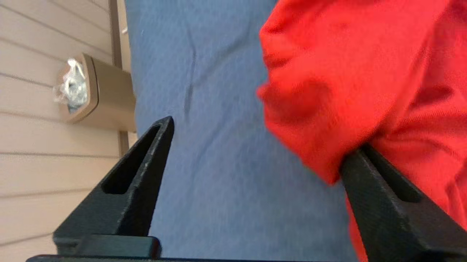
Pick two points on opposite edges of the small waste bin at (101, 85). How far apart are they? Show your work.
True size: about 25.9 cm
Endpoints: (96, 126), (105, 63)
Size in pixels = sqrt((105 - 96)^2 + (126 - 63)^2) = 64 px
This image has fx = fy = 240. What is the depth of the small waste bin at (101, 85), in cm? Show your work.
Distance from the camera = focal length * true size / size in pixels = 240 * 25.9 / 64 = 97.1 cm
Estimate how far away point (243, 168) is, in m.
0.163
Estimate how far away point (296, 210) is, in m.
0.144
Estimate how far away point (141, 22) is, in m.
0.226
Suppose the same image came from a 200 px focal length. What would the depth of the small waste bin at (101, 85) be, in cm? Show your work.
Distance from the camera = focal length * true size / size in pixels = 200 * 25.9 / 64 = 80.9 cm
